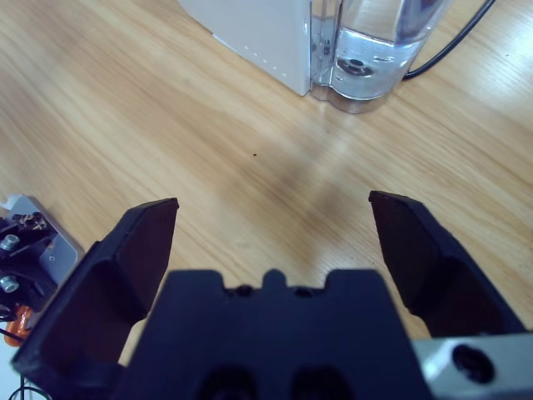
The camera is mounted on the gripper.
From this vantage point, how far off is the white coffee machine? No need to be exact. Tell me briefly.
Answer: Approximately 172 mm.
